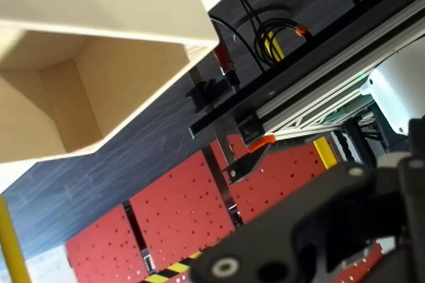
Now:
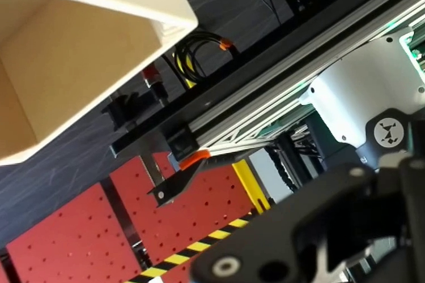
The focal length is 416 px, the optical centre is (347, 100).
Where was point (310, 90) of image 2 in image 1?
[369, 81]
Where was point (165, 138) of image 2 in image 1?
[236, 122]
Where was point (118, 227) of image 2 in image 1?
[217, 191]
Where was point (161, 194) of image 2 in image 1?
[233, 173]
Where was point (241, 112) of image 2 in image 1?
[303, 100]
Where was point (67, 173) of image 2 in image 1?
[175, 140]
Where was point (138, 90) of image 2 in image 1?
[215, 77]
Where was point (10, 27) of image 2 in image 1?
[81, 40]
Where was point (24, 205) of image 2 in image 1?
[141, 166]
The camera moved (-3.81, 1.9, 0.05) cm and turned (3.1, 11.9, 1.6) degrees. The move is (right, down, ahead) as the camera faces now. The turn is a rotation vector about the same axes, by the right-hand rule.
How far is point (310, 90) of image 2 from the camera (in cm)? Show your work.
Match in image 1: (369, 81)
Lens distortion: small
Without the rotation = (369, 81) rotated by (-3.1, -11.9, -1.6) degrees = (282, 104)
Shift in x = 282 - 310 = -28 px
Pixels from centre = 282 - 347 = -65 px
Depth = (focal length * move right - pixels from centre * move ahead) / shift = (416 * (-3.81) - (-65) * 0.05) / (-28) = (-1584.96 - (-3.25)) / (-28) = -1581.71 / (-28) = 56.5 cm
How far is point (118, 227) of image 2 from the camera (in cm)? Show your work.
Match in image 1: (217, 191)
Lens distortion: small
Without the rotation = (217, 191) rotated by (-3.1, -11.9, -1.6) degrees = (115, 230)
Shift in x = 115 - 118 = -3 px, too small to triangulate
Depth: about 354.6 cm
